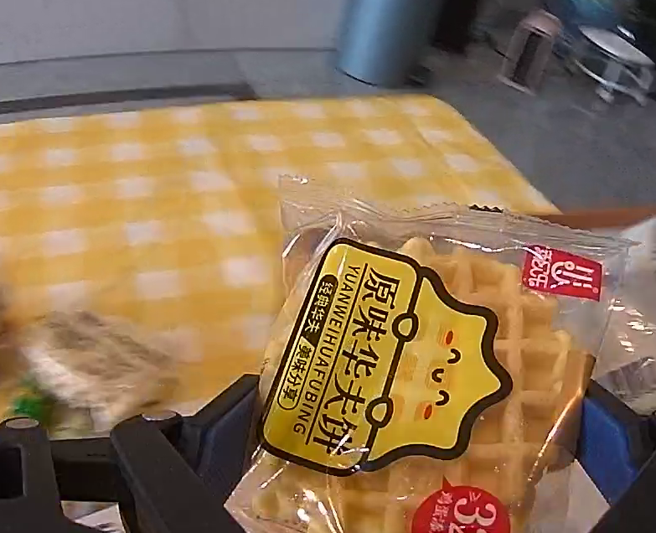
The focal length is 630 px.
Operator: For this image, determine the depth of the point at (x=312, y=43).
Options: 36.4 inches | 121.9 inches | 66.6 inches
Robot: 66.6 inches
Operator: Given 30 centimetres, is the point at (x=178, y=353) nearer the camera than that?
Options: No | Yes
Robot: No
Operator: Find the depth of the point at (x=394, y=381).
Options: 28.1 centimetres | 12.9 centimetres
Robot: 12.9 centimetres
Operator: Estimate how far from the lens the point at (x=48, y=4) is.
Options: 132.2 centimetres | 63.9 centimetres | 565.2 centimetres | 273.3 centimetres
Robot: 132.2 centimetres
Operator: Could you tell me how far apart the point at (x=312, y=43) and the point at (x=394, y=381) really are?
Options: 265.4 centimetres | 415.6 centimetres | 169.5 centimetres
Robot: 169.5 centimetres
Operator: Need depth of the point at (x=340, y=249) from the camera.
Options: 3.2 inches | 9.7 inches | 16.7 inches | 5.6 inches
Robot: 5.6 inches
